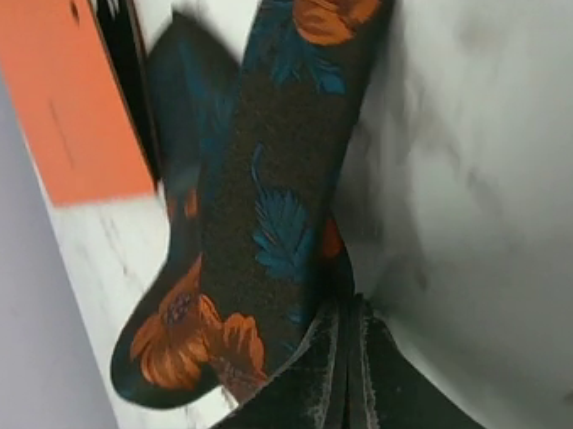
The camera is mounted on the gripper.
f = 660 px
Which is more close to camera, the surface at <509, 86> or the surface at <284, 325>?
surface at <509, 86>

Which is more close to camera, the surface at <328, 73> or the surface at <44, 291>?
surface at <328, 73>

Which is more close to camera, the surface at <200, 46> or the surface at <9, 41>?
surface at <200, 46>

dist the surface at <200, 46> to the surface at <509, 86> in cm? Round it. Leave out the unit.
11

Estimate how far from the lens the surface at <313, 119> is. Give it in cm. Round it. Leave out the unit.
13

